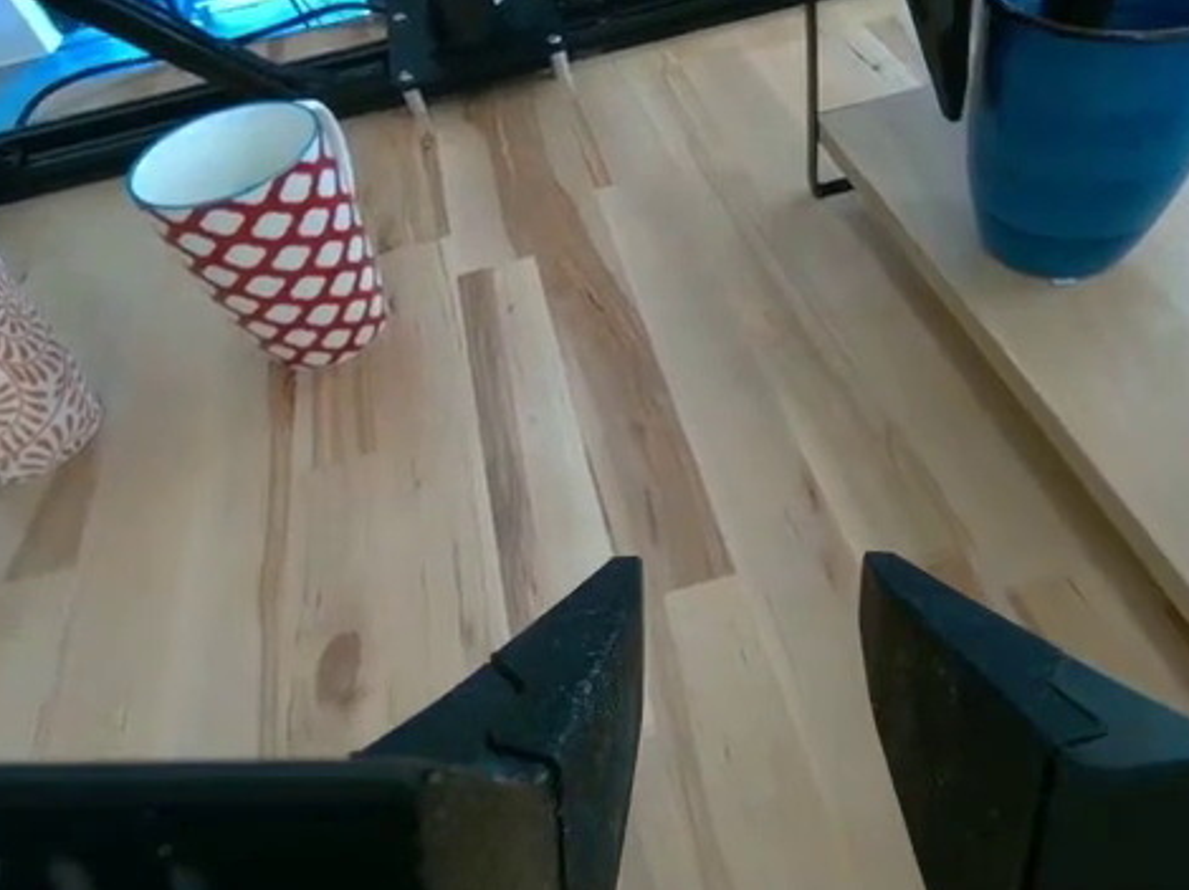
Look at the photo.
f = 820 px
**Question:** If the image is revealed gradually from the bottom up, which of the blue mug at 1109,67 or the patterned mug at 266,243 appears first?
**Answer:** the patterned mug

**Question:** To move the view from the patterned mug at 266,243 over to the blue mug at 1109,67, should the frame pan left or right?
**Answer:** right

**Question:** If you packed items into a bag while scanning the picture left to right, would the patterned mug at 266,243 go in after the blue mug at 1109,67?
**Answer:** no

